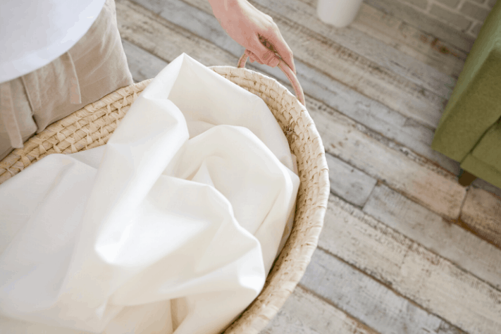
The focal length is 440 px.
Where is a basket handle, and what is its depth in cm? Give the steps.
Location: (285, 70)
Edge pixels: (243, 53), (304, 96)
Size in pixels = √((304 − 243)² + (96 − 53)²) = 75 px
Physical size ≈ 13.0 cm
Distance = focal length × physical size ÷ size in pixels = 440 × 13.0 ÷ 75 = 76.3 cm
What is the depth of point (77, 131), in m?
0.77
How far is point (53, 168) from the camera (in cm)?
70.2
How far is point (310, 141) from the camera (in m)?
0.74
